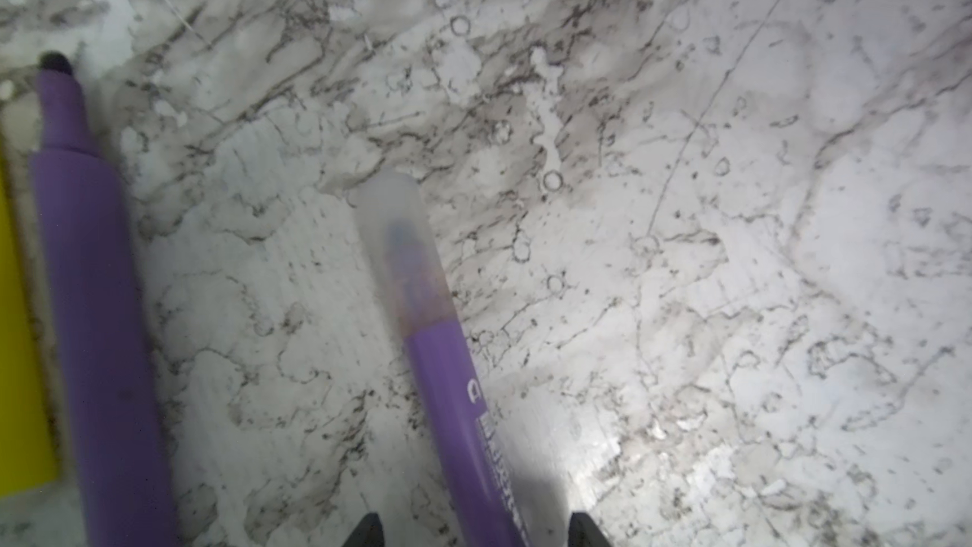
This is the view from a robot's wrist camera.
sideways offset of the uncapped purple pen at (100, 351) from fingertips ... 3.4 in to the left
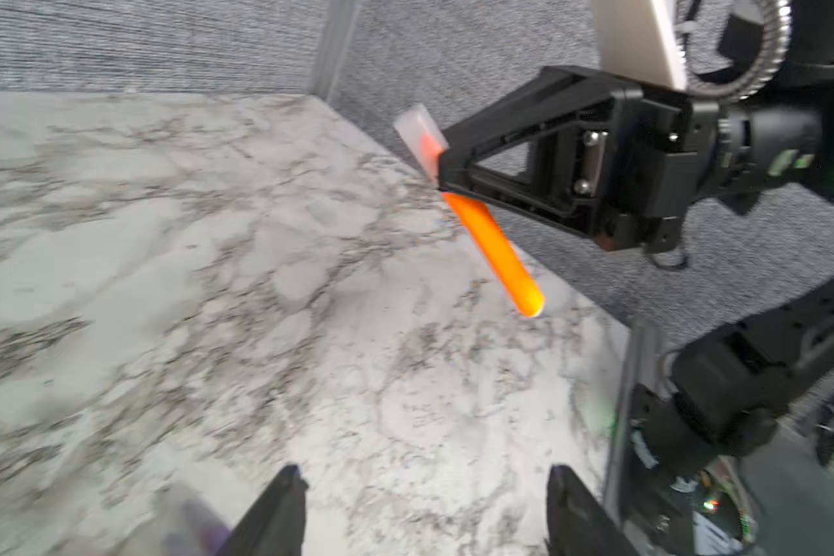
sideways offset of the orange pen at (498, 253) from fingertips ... 1.5 in to the right
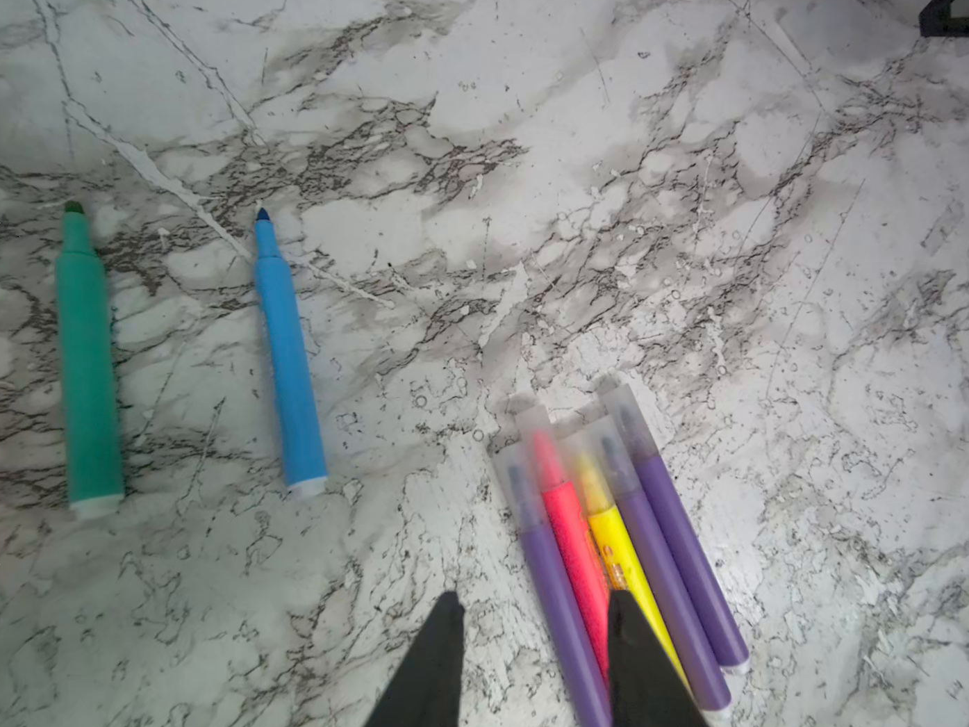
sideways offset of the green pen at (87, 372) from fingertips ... 6.7 in to the left
